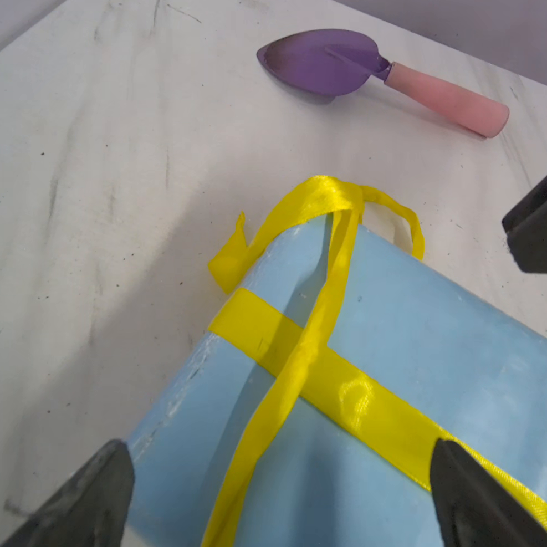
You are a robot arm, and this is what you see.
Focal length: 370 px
Scanning the photo from left to right, which object comes up first: the purple trowel or the pink handle?
the purple trowel
To line up the gripper with the pink handle, which way, right or left, should the pink handle be moved in the camera's view?
left
